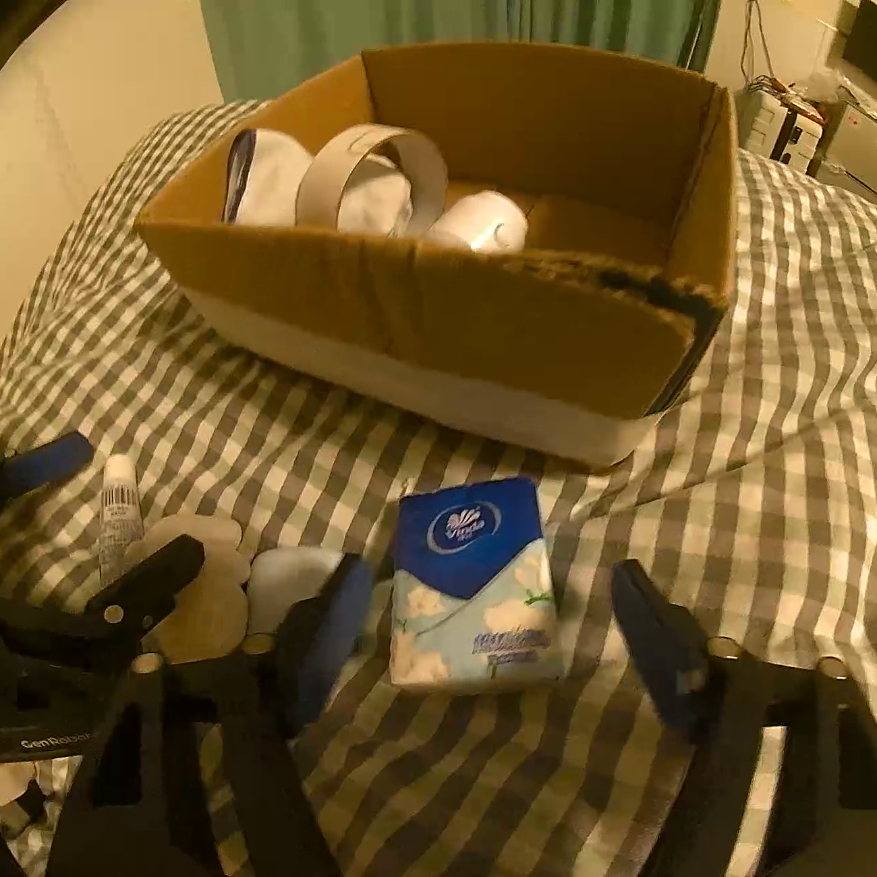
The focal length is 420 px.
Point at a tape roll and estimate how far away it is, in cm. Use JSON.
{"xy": [372, 173], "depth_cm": 15.5}
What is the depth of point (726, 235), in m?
0.077
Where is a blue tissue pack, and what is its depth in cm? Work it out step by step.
Location: (476, 587)
Endpoints: (392, 596), (551, 578)
Apparent span = √((551 − 392)² + (596 − 578)²) = 160 px
Real span ≈ 5.3 cm
Distance = focal length × real span / apparent span = 420 × 5.3 / 160 = 13.9 cm
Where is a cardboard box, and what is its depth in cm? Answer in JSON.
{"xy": [426, 318], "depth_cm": 10.3}
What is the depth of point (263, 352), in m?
0.172
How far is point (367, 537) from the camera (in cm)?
16.3
